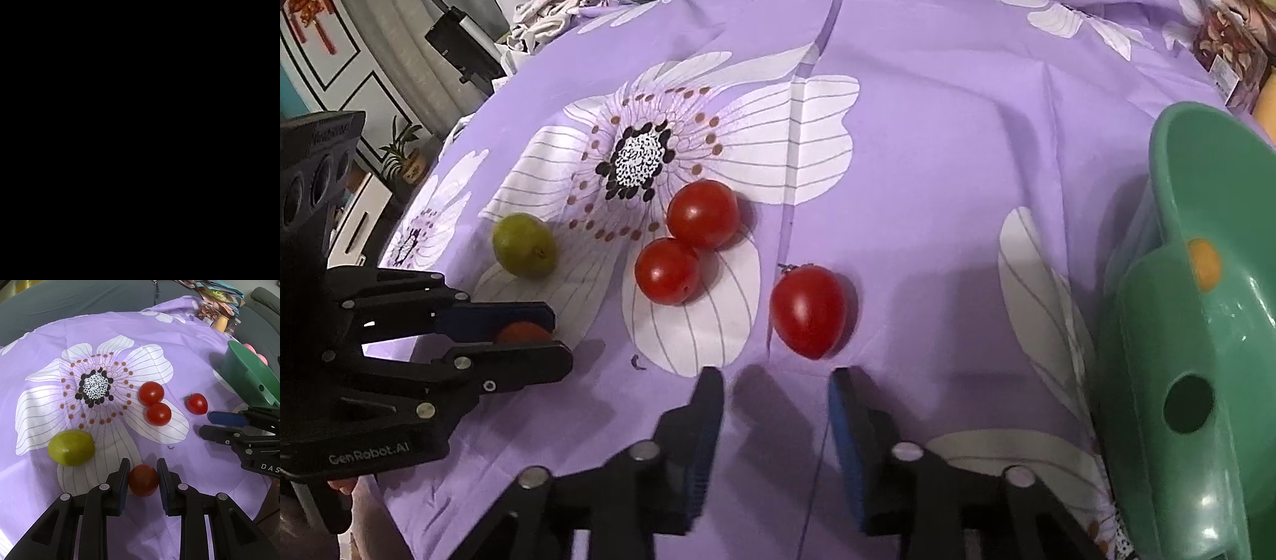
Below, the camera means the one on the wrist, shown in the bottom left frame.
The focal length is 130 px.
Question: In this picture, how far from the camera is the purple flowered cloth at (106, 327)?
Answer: It's roughly 10.0 in from the lens.

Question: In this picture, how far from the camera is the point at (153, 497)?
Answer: It's roughly 4.4 in from the lens.

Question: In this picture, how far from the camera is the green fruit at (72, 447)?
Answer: It's roughly 4.0 in from the lens.

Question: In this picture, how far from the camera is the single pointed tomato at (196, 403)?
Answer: It's roughly 6.4 in from the lens.

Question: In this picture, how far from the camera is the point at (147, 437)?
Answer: It's roughly 5.9 in from the lens.

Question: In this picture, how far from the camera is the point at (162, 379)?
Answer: It's roughly 7.4 in from the lens.

